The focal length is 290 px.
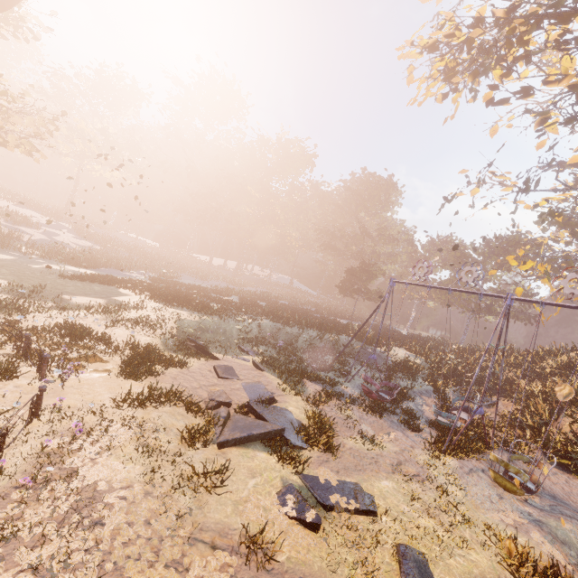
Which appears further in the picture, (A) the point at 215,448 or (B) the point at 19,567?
(A) the point at 215,448

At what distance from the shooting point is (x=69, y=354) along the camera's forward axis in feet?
33.5

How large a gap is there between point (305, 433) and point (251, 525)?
12.0 ft

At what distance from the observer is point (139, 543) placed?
175 inches

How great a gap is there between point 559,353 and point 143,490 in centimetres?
2617

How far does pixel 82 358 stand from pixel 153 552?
7.91 meters

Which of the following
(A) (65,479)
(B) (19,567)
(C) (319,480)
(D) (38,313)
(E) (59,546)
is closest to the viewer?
(B) (19,567)

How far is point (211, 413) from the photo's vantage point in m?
8.64

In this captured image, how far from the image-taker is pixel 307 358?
18.7 m

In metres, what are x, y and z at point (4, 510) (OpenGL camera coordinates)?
(-4.26, -3.32, -4.32)

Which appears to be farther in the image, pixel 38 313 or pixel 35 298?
pixel 35 298

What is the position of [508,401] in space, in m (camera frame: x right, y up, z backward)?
(14.65, -7.52, -19.33)

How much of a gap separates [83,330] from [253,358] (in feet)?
26.5

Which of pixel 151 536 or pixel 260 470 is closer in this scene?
pixel 151 536

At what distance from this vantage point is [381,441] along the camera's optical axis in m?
10.7

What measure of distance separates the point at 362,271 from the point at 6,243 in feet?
125

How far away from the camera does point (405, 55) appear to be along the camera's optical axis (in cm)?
1878

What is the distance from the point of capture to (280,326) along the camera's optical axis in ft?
76.9

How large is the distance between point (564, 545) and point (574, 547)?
350mm

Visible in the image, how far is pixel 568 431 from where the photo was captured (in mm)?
12977

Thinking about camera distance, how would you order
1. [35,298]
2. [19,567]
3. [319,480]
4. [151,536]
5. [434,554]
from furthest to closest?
[35,298] → [319,480] → [434,554] → [151,536] → [19,567]

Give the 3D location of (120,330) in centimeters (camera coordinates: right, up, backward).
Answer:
(-820, -200, -1408)

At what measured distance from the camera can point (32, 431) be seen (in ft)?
20.2
